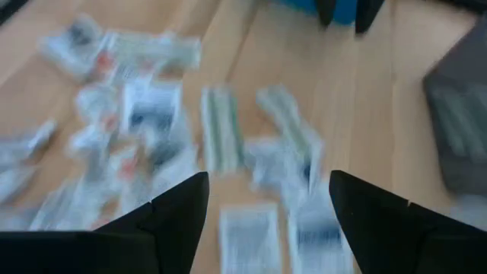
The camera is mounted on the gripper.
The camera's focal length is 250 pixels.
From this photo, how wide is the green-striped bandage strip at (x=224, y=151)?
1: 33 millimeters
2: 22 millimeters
1
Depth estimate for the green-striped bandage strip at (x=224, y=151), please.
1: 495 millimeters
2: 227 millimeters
2
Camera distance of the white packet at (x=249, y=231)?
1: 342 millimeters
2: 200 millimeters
2
